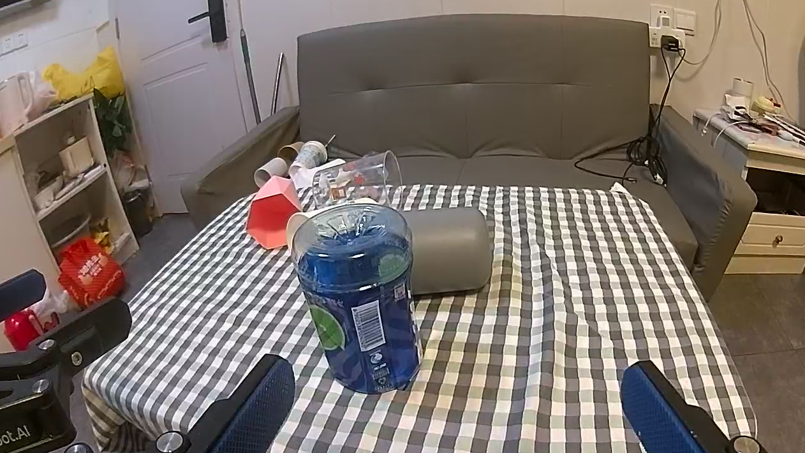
Depth to the nightstand, please.
[1] 308.0 cm [2] 179.2 cm [3] 104.3 cm
Answer: 3
Depth to the blue translucent plastic cup, please.
[1] 19.9 cm [2] 29.3 cm [3] 13.5 cm [4] 43.2 cm
Answer: 1
Depth to the checked cloth @ (x=508, y=449), please.
[1] 10.9 cm [2] 20.7 cm
Answer: 2
Does the blue translucent plastic cup measure wider than 10 cm across?
[1] No [2] Yes
Answer: 1
